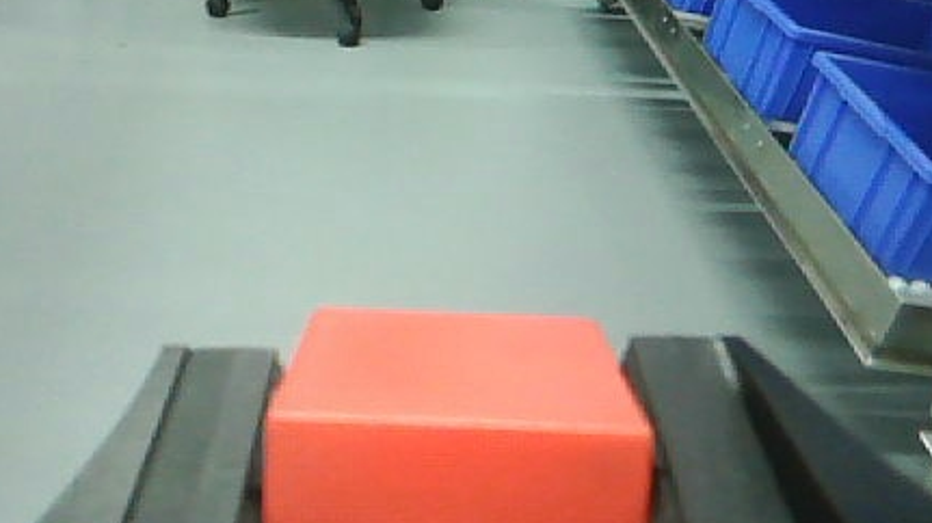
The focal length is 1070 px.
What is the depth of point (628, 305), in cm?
184.1
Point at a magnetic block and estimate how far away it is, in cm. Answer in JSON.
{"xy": [455, 508], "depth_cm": 9.1}
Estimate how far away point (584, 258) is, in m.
1.96
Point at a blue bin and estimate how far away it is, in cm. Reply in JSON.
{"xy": [926, 169], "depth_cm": 129.4}
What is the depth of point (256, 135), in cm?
225.4
